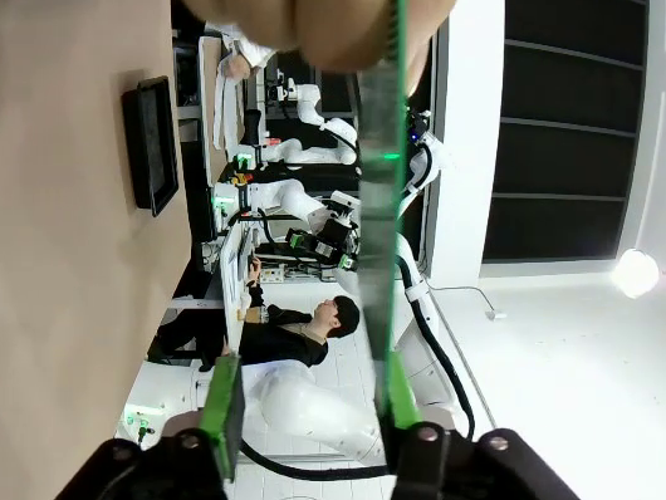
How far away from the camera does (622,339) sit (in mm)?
4120

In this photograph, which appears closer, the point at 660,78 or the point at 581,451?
the point at 581,451

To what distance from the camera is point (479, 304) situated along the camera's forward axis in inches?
191.84

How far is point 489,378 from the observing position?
3.80m

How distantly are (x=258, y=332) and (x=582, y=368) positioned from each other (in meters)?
3.18

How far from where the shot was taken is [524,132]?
468.5 centimetres

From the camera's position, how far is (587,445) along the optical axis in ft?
9.88

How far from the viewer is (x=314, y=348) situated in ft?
9.14

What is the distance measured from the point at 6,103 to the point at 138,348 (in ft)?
1.31

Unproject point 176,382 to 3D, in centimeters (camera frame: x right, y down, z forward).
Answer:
(-31.1, 26.5, 84.5)

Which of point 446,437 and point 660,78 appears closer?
point 446,437

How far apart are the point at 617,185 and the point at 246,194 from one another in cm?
516.6

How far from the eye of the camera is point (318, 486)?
9.532ft

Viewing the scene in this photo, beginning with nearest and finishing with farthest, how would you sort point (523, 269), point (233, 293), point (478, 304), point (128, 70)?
point (128, 70), point (233, 293), point (478, 304), point (523, 269)

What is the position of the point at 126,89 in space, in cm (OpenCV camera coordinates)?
(-27.9, -21.9, 54.9)

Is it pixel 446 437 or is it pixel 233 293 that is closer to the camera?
pixel 446 437

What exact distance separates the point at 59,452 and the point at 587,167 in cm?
580.0

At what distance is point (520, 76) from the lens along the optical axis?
4.37m

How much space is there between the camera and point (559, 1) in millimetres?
3963

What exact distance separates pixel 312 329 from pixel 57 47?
2.62 meters

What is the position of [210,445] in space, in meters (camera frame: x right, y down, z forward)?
(-0.029, 0.048, 0.101)

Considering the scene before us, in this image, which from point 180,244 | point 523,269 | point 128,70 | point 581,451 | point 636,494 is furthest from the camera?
point 523,269

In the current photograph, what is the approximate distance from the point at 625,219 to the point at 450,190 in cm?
269.4
